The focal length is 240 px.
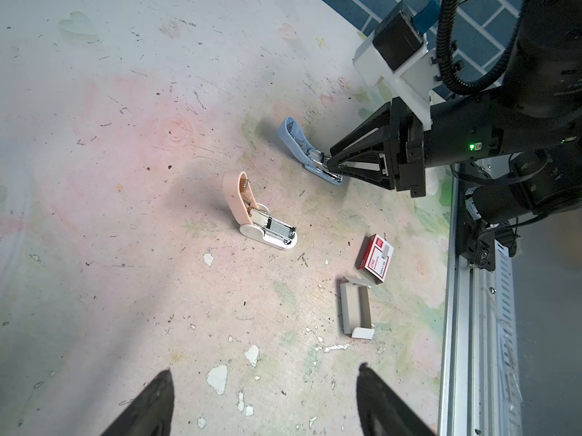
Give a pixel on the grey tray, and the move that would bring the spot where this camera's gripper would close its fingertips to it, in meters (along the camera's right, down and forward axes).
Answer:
(355, 311), offset (0.082, 0.042, 0.190)

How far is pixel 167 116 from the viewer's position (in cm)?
27.0

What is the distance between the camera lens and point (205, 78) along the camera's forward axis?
0.315m

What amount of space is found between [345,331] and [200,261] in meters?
0.168

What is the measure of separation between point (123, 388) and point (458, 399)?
0.364 meters

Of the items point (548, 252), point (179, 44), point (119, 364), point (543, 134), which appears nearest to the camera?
point (119, 364)

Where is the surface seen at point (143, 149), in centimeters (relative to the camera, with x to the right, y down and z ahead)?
(-15.5, -6.6, 24.4)

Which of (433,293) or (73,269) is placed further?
(433,293)

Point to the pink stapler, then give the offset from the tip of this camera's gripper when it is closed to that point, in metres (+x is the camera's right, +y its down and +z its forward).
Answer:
[256,214], offset (-0.025, -0.060, 0.161)

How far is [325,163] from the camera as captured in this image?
1.082 feet

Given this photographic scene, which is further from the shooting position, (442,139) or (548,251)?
(548,251)

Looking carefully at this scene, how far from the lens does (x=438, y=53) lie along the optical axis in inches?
8.52

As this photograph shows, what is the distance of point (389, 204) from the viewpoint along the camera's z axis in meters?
0.377

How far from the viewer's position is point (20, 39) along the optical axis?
0.758 feet

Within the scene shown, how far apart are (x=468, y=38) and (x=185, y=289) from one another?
66.7cm

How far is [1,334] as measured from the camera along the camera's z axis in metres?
0.146

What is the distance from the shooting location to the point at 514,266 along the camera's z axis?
45.5 centimetres

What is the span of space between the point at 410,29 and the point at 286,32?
0.932ft

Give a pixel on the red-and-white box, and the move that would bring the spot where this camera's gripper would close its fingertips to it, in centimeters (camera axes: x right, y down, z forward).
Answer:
(376, 258), offset (11.3, -1.0, 22.1)

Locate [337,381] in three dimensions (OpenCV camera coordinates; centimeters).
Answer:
(4.5, 15.5, 24.3)
